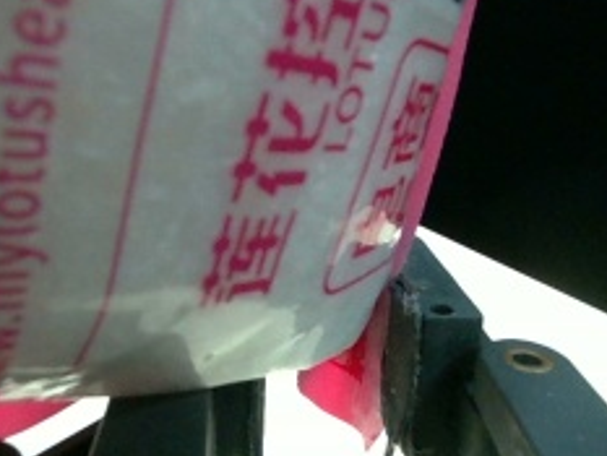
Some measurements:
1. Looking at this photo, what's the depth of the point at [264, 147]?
The camera's distance to the point at [264, 147] comes out to 5.4 cm.
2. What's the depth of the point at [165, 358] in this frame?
The estimated depth of the point at [165, 358] from the camera is 6.2 cm.
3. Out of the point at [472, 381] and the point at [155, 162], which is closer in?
Between the point at [155, 162] and the point at [472, 381], the nearer to the camera turns out to be the point at [155, 162].
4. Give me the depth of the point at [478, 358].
The point at [478, 358] sits 7.5 cm from the camera.
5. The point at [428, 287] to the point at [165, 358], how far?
The distance separating the point at [428, 287] and the point at [165, 358] is roughly 3.9 cm.
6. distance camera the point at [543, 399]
The point at [543, 399] is at a depth of 6.5 cm.
